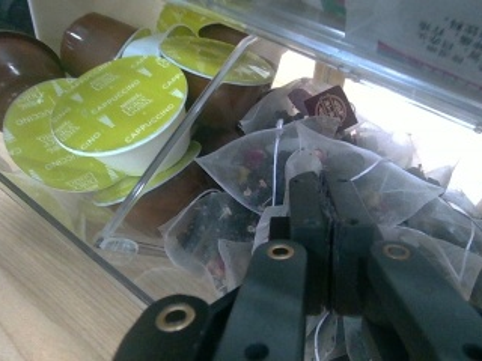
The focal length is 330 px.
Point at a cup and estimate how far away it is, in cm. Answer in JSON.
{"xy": [97, 35], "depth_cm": 16.8}
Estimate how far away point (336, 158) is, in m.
0.105
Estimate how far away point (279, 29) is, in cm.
9.8
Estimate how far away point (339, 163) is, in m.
0.103
